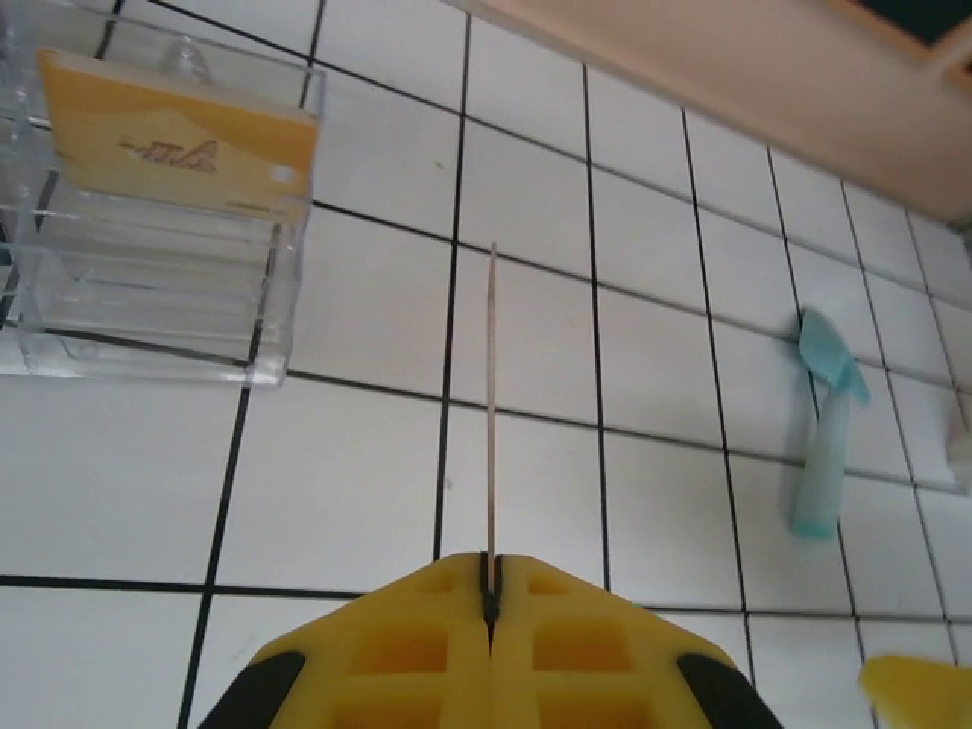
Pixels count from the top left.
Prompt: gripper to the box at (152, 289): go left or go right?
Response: left

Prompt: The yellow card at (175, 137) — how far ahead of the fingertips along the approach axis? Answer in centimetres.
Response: 16.3 cm

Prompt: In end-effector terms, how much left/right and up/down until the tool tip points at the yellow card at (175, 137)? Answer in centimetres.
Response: left by 11.5 cm, then up by 5.1 cm

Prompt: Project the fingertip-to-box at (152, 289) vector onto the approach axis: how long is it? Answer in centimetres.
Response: 19.3 cm

